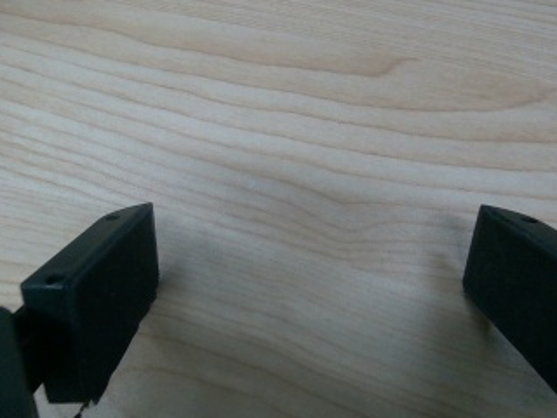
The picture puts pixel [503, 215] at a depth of 8.3 centimetres.
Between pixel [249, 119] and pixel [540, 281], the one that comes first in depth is pixel [540, 281].
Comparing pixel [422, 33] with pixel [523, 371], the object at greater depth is pixel [422, 33].
